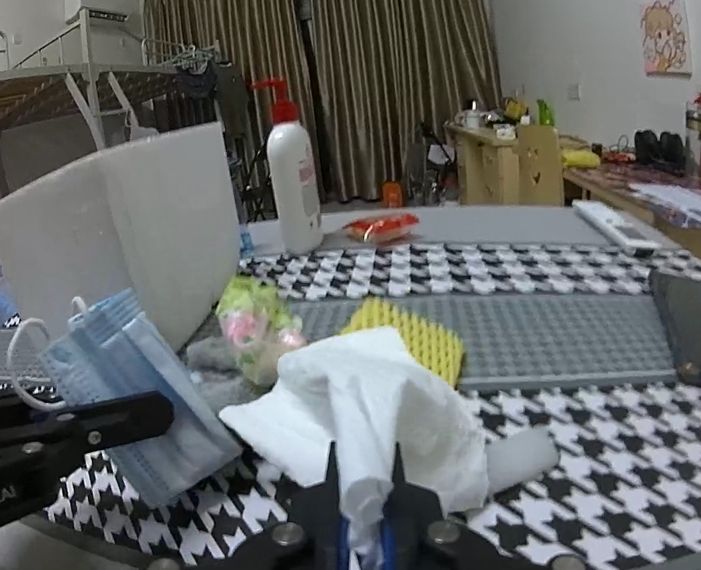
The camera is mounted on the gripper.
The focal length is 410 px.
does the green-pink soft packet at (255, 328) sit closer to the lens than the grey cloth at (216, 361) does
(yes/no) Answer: yes
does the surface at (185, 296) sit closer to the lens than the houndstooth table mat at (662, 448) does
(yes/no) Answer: no
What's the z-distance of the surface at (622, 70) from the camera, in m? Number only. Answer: 1.312
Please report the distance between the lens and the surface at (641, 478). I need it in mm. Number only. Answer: 138
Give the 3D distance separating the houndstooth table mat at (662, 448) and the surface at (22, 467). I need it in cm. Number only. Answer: 26.6
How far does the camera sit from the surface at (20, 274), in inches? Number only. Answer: 10.3
